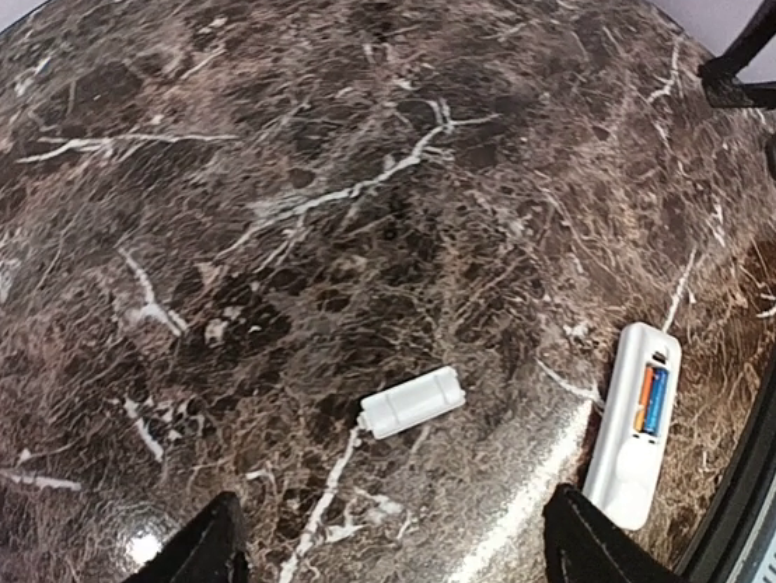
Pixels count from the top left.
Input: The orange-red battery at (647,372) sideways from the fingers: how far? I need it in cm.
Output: right by 16.4
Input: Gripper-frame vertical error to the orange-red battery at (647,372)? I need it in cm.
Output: down by 8.7
